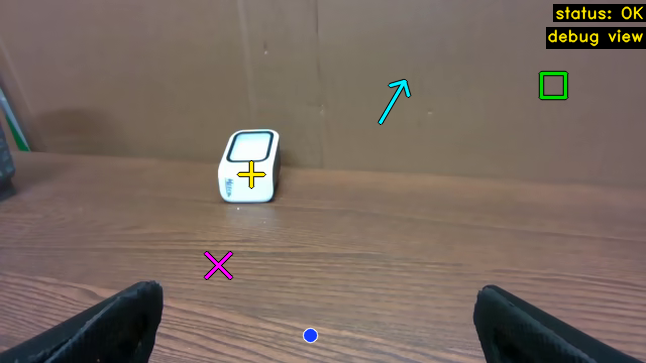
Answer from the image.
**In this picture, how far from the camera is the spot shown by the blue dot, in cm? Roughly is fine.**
Roughly 30 cm from the viewpoint.

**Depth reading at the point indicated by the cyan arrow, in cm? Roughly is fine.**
It's 55 cm away.

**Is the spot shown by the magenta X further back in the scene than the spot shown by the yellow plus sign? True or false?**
False

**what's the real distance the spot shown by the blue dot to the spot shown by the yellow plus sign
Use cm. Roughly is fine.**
Straight line: 28 cm.

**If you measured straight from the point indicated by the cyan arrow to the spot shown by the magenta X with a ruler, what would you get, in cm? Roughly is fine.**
It comes to 41 cm.

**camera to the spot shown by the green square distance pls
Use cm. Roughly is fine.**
The camera is 50 cm from the spot shown by the green square.

